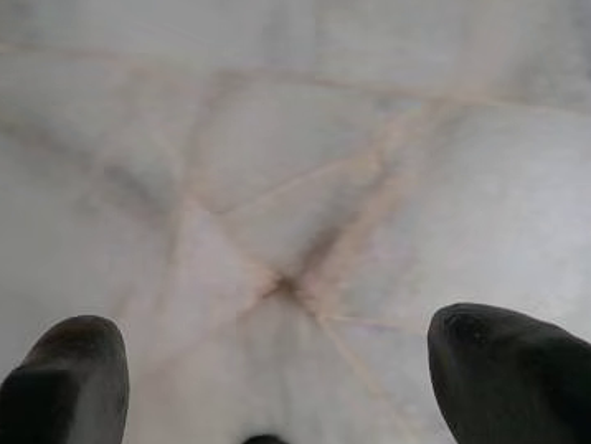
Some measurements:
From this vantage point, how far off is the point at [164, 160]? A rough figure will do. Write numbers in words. Seven hundred twenty millimetres
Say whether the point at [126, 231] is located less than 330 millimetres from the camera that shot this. No
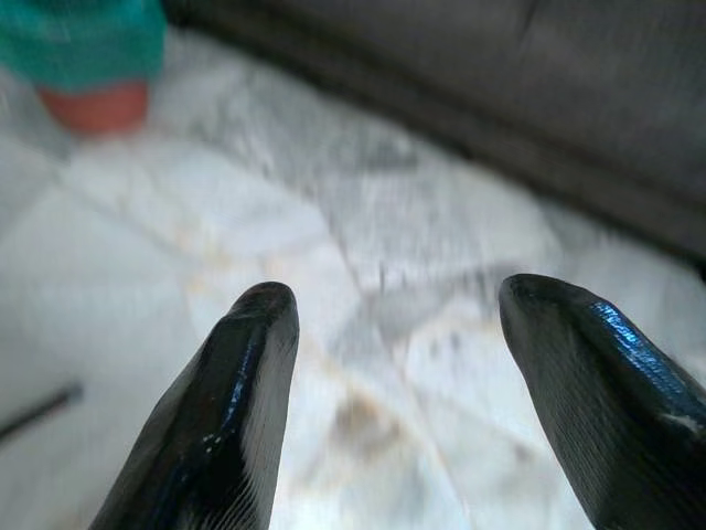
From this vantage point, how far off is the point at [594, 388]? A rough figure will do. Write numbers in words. Sixty-four millimetres
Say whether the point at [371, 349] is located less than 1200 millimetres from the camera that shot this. Yes
